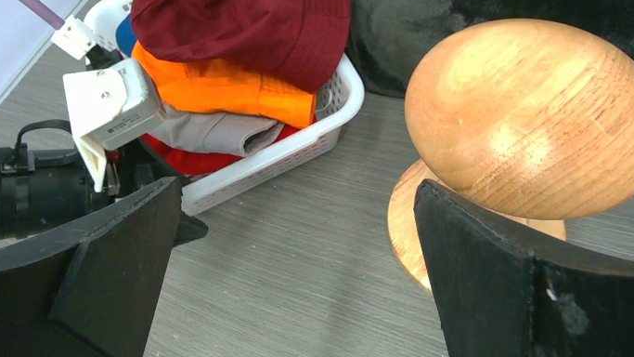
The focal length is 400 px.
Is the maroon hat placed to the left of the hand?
yes
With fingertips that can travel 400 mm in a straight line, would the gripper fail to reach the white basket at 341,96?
no
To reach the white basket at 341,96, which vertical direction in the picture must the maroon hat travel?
down
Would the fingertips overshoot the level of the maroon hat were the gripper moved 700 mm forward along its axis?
yes
